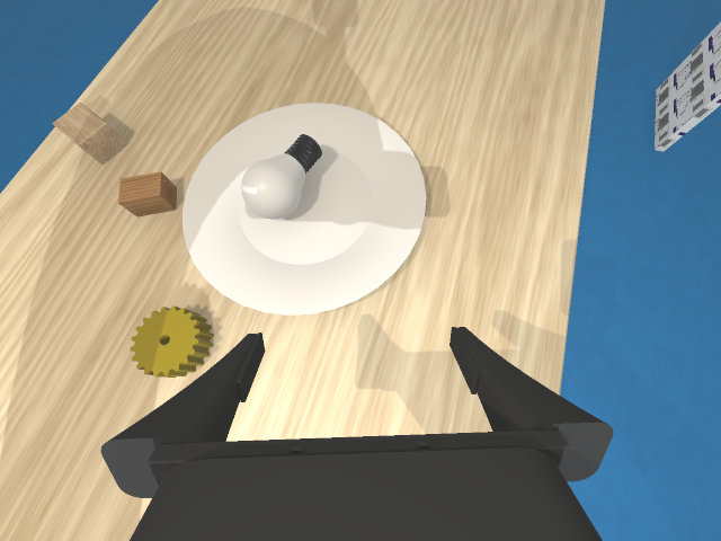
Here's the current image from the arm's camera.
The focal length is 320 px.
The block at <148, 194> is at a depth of twenty-eight centimetres.
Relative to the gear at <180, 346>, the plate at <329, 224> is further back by five centimetres.
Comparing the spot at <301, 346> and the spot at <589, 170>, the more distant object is the spot at <589, 170>.
